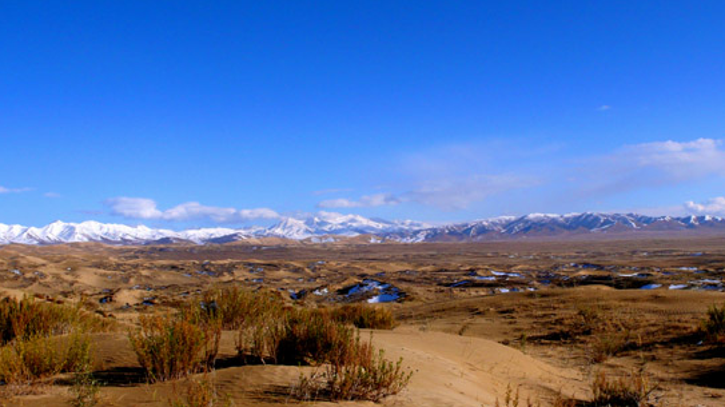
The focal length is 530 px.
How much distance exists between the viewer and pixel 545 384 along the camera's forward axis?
9261 mm

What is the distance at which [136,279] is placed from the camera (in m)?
47.4

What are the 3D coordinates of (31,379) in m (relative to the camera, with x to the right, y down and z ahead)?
(-4.14, 2.22, 6.67)

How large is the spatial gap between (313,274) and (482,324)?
127 ft

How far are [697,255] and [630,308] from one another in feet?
215

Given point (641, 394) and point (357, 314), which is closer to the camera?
point (641, 394)

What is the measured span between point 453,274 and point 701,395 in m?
39.5

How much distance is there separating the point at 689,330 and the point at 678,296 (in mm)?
5345

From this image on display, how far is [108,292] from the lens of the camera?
32.1 meters

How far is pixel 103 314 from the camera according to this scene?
1787 centimetres

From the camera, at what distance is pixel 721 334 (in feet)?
39.5

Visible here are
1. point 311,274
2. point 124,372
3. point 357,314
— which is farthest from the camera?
point 311,274

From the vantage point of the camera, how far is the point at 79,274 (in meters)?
44.8

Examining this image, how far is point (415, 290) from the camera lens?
107 ft

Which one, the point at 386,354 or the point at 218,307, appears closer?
the point at 386,354

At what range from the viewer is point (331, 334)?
7.55 meters

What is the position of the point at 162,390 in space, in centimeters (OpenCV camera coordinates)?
(-237, 223, 625)

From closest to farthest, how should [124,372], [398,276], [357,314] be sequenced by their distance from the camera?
[124,372] < [357,314] < [398,276]

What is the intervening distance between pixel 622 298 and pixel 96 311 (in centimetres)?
1898

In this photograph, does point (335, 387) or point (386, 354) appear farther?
point (386, 354)

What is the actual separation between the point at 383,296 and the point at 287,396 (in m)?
24.6

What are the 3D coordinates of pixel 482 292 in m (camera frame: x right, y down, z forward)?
(7.15, 5.36, 30.94)

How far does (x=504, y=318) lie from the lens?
60.4 feet
